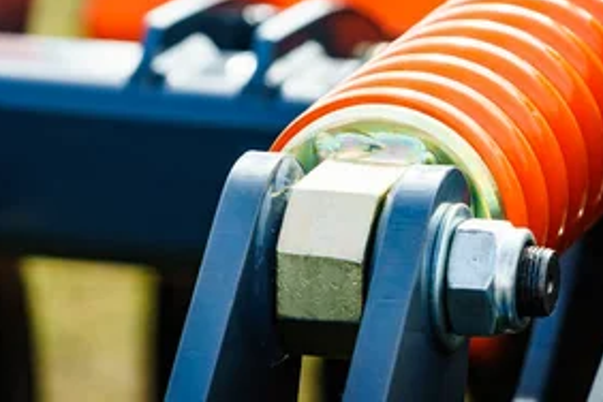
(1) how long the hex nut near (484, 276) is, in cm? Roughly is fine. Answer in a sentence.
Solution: The maximum extent of the hex nut near (484, 276) is roughly 3 cm.
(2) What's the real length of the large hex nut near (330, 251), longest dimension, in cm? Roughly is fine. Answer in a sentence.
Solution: The true length of the large hex nut near (330, 251), not its pixel size, is 6 cm.
